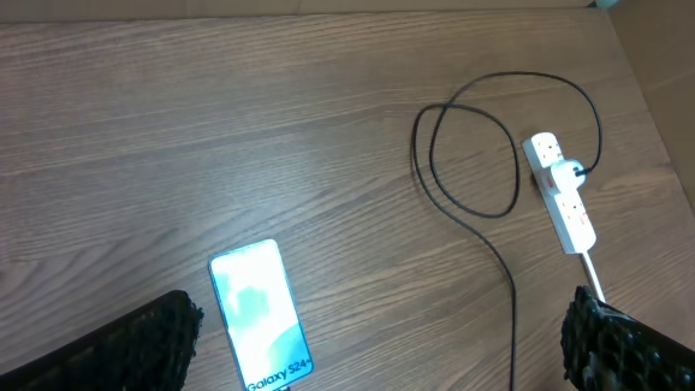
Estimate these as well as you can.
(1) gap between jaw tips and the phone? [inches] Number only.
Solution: 15.4
